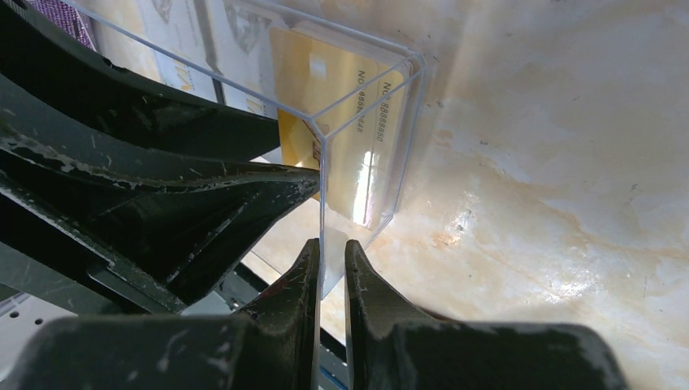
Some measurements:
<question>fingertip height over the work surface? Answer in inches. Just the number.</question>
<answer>1.9</answer>
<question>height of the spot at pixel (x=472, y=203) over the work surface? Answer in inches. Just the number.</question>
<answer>0.0</answer>
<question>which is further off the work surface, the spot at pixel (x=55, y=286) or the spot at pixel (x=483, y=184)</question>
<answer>spot at pixel (x=55, y=286)</answer>
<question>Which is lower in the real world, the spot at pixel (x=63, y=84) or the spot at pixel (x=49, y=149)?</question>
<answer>spot at pixel (x=63, y=84)</answer>
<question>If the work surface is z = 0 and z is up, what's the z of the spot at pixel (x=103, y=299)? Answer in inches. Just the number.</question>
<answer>4.8</answer>
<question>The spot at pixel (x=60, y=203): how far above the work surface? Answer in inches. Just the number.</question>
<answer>4.5</answer>
